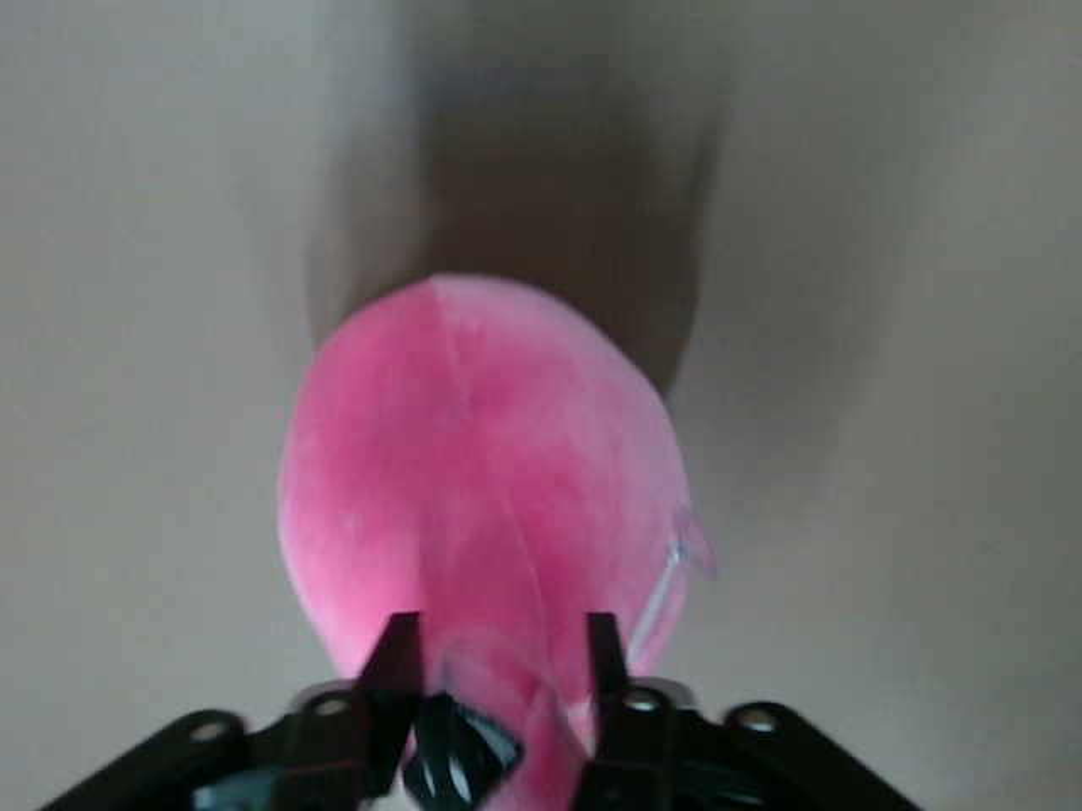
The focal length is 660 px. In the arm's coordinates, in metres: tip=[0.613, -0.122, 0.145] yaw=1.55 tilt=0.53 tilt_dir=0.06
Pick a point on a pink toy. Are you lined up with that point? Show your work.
Pink toy: pixel (482, 468)
Where the gripper would land: (502, 646)
Offset right in the picture ≈ -0.003 m
Offset up in the picture ≈ 0.024 m
Picture right, in the arm's axes = (cos(yaw), sin(yaw)) = (cos(1.55), sin(1.55)) = (0.021, 1.000)
Picture up, in the arm's axes = (-sin(yaw), cos(yaw)) = (-1.000, 0.021)
Move = offset right × picture right + offset up × picture up = -0.003 × (0.021, 1.000) + 0.024 × (-1.000, 0.021) = (-0.024, -0.002) m
Goal = tip + move = (0.613, -0.122) + (-0.024, -0.002) = (0.589, -0.124) m
Length of the move = √((-0.024)² + (-0.002)²) = 0.024 m
Lined up (within 0.02 m)? 0.024 ≥ 0.02, so no
